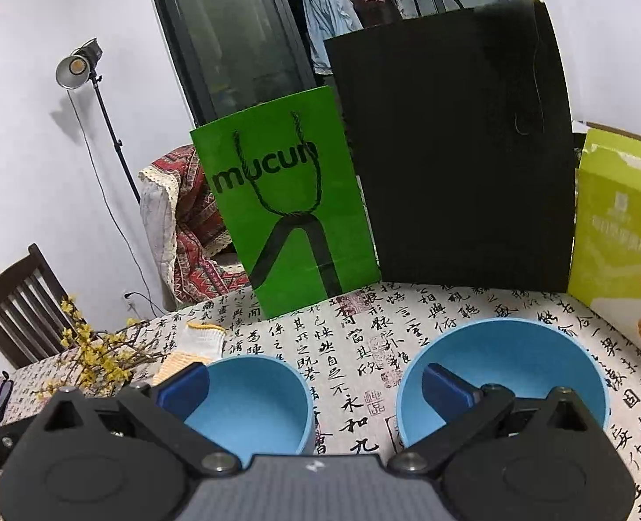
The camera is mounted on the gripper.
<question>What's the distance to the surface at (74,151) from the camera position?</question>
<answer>about 1307 millimetres</answer>
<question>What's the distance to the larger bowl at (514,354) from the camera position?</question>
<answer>about 230 millimetres</answer>
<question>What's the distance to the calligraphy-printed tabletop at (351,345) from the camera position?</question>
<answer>about 370 millimetres</answer>
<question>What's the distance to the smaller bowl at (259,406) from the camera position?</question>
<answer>about 289 millimetres</answer>
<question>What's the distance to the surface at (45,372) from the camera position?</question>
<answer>about 503 millimetres</answer>
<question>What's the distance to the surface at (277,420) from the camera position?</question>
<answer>about 279 millimetres</answer>
